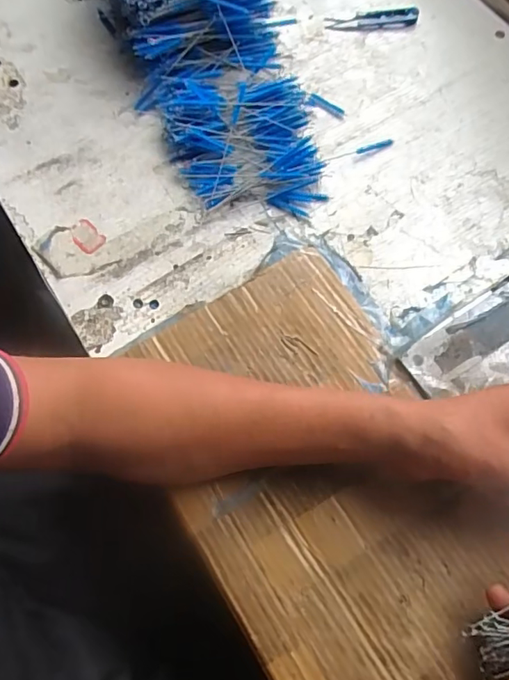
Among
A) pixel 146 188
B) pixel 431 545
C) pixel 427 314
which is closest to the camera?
pixel 431 545

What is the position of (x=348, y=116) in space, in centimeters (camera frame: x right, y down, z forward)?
(10.0, -23.4, 53.2)

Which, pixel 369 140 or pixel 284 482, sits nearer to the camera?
pixel 284 482

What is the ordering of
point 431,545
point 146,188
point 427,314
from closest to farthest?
point 431,545, point 427,314, point 146,188

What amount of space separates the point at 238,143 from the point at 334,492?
33.5cm

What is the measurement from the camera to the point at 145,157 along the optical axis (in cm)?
52.5

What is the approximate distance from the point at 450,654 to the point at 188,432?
9.40 inches

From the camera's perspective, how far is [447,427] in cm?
32.8

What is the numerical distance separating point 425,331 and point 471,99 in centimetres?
28.5

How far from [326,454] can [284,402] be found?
0.047m

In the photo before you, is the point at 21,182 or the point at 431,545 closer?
the point at 431,545

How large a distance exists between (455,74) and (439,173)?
0.135 m

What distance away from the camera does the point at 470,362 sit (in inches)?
16.64

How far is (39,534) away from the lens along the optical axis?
1.560 feet

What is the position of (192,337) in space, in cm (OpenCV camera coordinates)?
(-5.1, -0.3, 45.1)

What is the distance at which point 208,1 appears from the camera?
1.673 ft

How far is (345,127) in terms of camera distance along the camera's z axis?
52.6 centimetres

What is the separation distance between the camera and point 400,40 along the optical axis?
1.872 feet

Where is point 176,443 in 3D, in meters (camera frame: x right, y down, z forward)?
(-0.052, 0.070, 0.360)

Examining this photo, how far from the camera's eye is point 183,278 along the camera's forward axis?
0.476 metres

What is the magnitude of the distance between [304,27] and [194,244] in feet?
0.968

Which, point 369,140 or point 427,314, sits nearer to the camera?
point 427,314

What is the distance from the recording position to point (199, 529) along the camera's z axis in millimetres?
395
